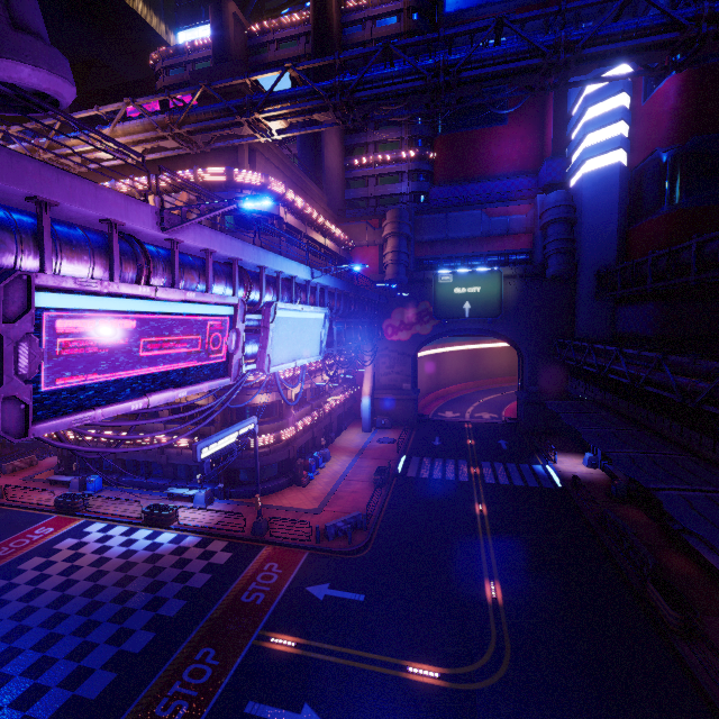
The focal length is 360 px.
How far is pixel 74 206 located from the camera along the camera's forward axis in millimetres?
7492

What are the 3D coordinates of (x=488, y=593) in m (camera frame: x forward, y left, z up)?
(16.92, -6.05, -11.03)

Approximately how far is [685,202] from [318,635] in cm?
3847

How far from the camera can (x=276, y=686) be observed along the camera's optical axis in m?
12.8

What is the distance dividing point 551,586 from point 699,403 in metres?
10.8

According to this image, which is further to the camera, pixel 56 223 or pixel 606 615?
pixel 606 615

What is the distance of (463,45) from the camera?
145ft

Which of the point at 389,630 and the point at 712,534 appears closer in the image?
the point at 712,534

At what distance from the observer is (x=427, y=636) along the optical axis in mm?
14688

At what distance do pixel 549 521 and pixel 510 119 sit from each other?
50.0 m

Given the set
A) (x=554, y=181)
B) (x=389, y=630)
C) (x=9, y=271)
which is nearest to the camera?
(x=9, y=271)

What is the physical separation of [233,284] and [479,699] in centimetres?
1682

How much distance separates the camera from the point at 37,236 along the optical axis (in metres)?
7.13

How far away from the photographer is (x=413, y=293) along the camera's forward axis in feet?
141

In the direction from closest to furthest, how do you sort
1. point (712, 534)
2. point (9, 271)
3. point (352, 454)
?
point (9, 271) → point (712, 534) → point (352, 454)

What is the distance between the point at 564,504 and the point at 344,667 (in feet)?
61.6

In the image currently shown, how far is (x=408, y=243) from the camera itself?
4156 cm

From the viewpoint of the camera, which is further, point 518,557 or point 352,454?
point 352,454

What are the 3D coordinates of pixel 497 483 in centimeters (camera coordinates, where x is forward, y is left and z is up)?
(2847, -1090, -983)

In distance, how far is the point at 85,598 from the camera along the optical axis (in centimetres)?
1723

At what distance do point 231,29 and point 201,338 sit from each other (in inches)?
2416

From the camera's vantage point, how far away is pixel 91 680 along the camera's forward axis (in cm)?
1317

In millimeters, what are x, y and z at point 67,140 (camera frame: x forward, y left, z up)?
(22188, 17993, 13486)
